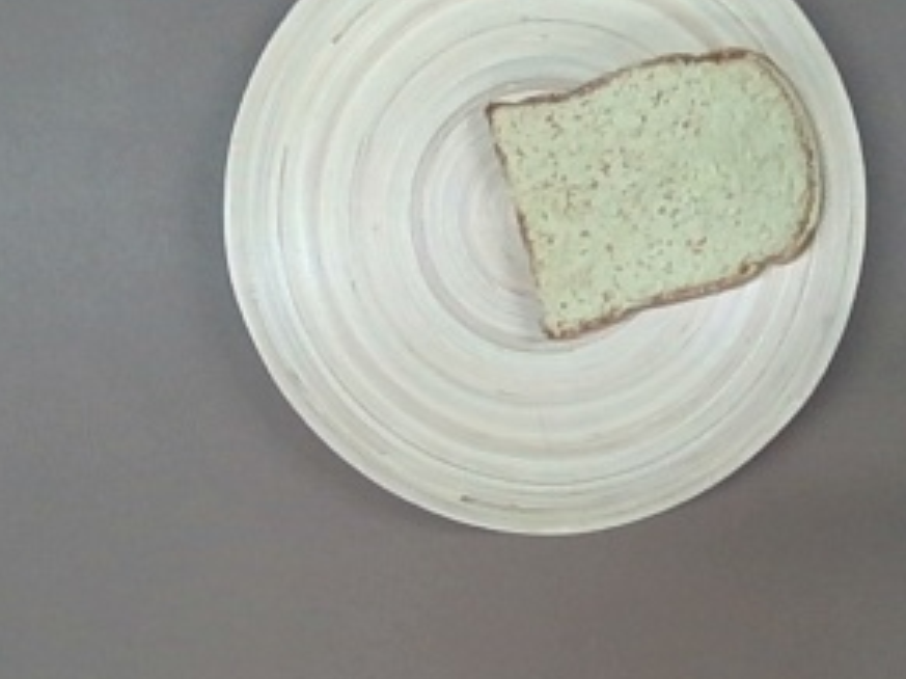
Q1. the bread at pixel x=664, y=182, width
Round it. Reply in plain English.
A1. Edge to edge, the bread at pixel x=664, y=182 spans 6 in.

